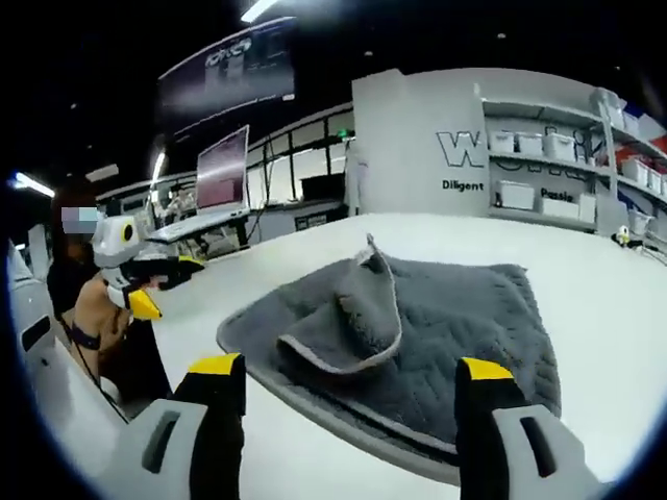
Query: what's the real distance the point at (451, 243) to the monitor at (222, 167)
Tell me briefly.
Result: The distance from the point at (451, 243) to the monitor at (222, 167) is 72.5cm.
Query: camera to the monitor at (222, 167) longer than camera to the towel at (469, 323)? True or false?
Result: True.
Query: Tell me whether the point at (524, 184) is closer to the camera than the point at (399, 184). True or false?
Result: True.
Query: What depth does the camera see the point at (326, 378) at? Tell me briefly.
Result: The distance between the lens and the point at (326, 378) is 16.5cm.
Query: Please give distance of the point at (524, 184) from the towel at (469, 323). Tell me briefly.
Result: The point at (524, 184) and the towel at (469, 323) are 233.3cm apart.
